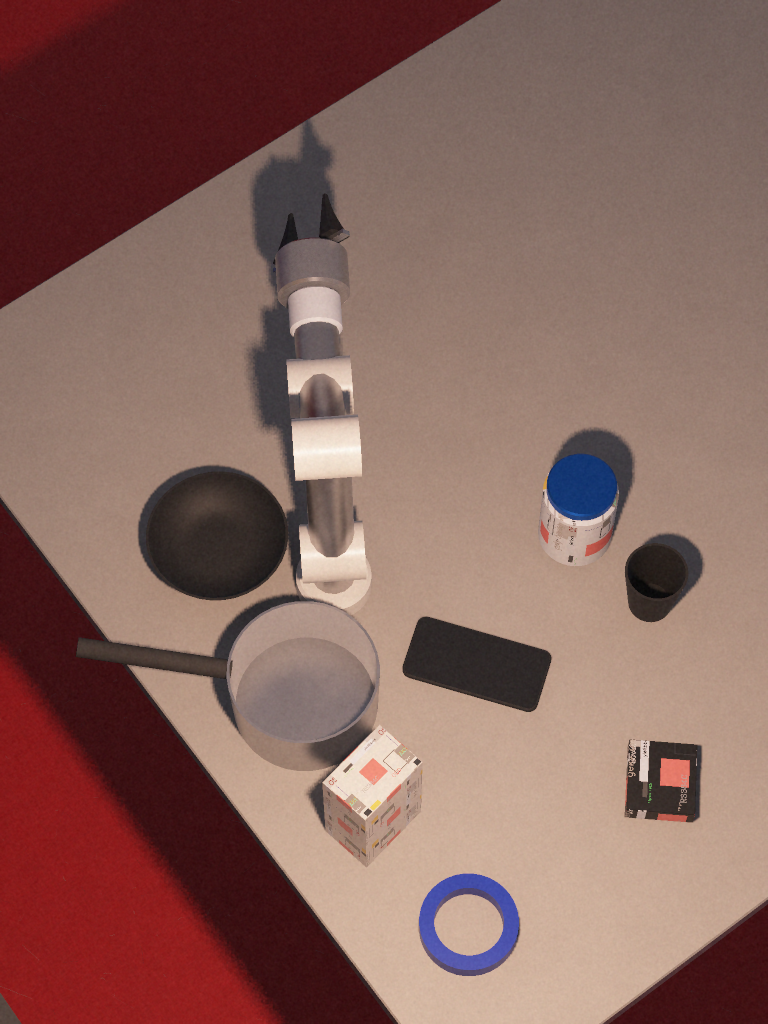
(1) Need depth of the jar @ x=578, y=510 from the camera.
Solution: 2.94 m
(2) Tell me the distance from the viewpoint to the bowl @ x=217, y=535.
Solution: 3.08 m
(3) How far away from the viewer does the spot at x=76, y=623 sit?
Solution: 3.85 m
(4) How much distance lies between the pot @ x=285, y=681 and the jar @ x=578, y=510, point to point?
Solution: 0.39 m
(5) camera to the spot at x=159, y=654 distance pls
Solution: 2.90 m
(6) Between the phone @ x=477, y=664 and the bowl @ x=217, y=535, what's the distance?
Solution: 0.34 m
